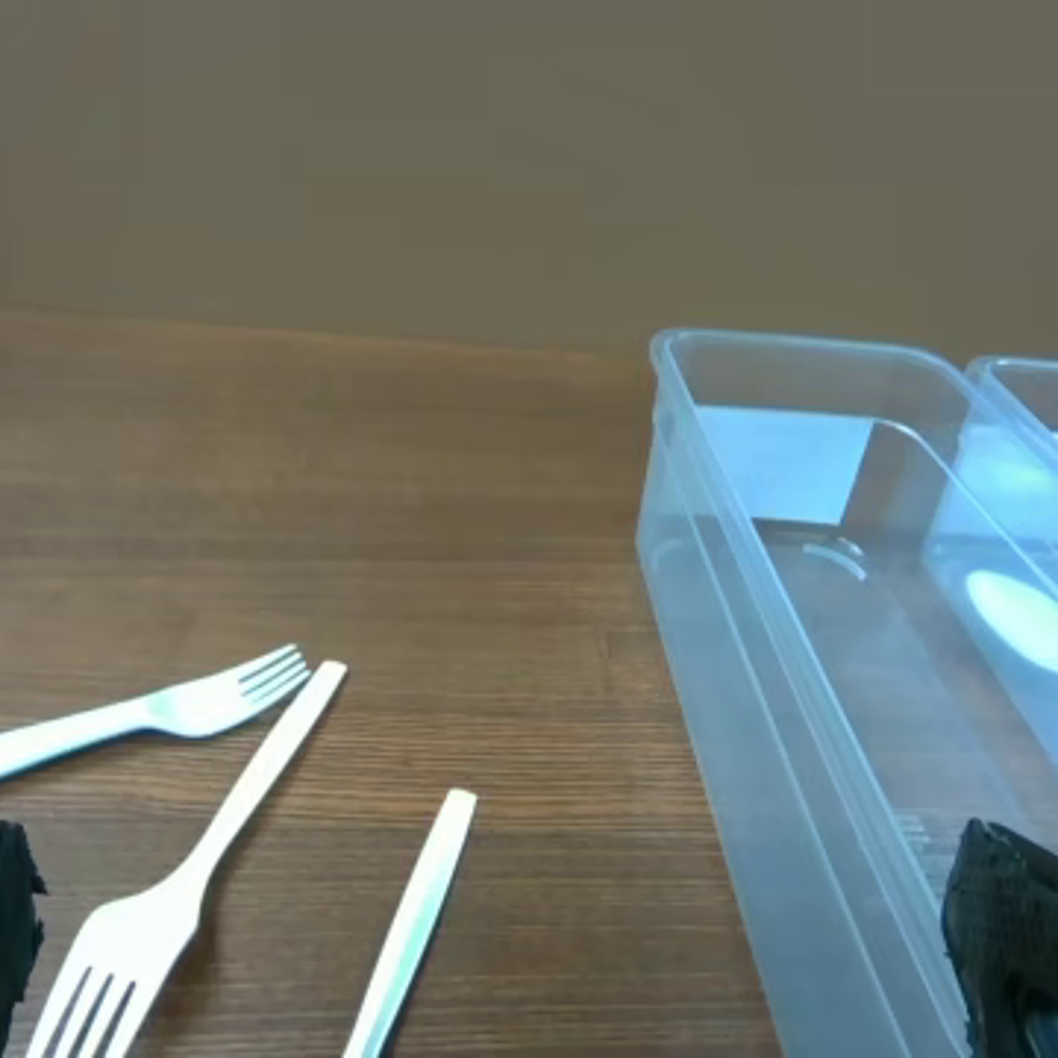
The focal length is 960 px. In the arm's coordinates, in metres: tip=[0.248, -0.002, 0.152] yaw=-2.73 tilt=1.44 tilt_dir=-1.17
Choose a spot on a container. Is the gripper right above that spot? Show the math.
Container: at (947, 650)
Going straight down, the gripper lands: below the image
Gap right in the image ~ 0.208 m
Gap up in the image ~ 0.244 m
Image right, in the arm's axes = (cos(yaw), sin(yaw)) = (cos(-2.73), sin(-2.73)) = (-0.916, -0.400)
Image up, in the arm's axes = (-sin(yaw), cos(yaw)) = (0.400, -0.916)
Move = gap right * image right + gap up * image up = 0.208 * (-0.916, -0.400) + 0.244 * (0.400, -0.916) = (-0.093, -0.307) m
Target = tip + move = (0.248, -0.002) + (-0.093, -0.307) = (0.155, -0.309) m
Length of the move = sqrt((-0.093)**2 + (-0.307)**2) = 0.321 m
Lined up (within 0.02 m)? 0.321 >= 0.02, so no
